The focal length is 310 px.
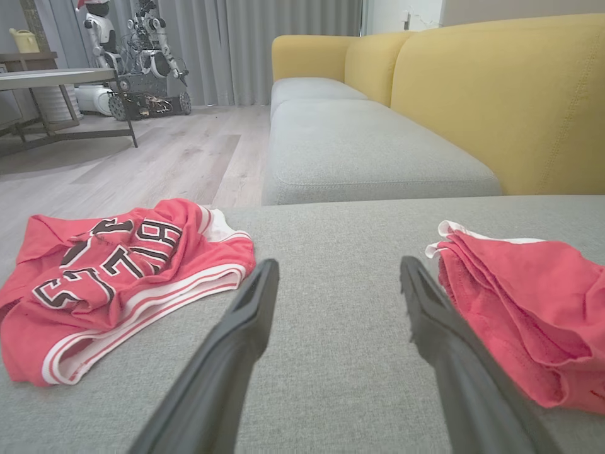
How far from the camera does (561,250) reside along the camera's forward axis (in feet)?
0.855

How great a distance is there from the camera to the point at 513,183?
0.707 metres

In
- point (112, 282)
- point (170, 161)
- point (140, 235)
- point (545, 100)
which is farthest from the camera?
point (170, 161)

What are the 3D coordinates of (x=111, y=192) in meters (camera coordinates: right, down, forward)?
(-0.860, -0.154, 1.492)

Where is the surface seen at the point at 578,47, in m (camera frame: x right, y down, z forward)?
(0.546, -0.361, 0.547)

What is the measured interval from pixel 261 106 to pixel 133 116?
1.283 meters

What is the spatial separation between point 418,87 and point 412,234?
1.103 metres

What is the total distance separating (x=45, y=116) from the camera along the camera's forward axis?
233.7 centimetres

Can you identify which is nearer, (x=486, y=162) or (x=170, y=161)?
(x=486, y=162)

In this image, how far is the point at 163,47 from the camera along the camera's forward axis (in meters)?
2.990

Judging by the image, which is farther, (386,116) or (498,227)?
(386,116)

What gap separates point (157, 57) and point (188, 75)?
0.491 m

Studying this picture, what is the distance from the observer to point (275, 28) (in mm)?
3328

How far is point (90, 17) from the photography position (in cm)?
293.0

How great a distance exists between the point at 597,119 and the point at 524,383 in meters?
0.684

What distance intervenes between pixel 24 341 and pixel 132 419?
0.116m

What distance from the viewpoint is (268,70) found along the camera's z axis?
351.4cm

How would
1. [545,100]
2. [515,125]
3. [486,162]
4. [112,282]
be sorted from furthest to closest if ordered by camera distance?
[486,162]
[515,125]
[545,100]
[112,282]

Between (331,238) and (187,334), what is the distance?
18.8cm

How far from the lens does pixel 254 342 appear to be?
80 millimetres

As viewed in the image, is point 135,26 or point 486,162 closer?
point 486,162

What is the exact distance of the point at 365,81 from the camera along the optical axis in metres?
2.001

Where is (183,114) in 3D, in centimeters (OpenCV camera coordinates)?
(-113.0, -107.4, 311.6)
